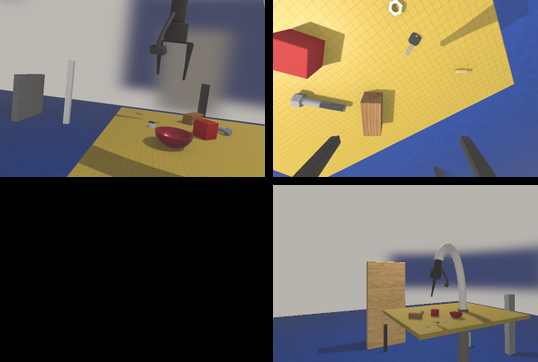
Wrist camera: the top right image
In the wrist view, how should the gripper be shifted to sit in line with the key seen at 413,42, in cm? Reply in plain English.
It needs 1.2 cm right and 7.0 cm up.
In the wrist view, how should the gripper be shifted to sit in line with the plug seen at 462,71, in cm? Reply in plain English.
It needs 11.3 cm right and 1.0 cm up.
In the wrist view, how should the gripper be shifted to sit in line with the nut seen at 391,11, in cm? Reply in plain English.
It needs 2.2 cm left and 11.7 cm up.
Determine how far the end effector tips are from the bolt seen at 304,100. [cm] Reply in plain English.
Estimated at 25.8 cm.
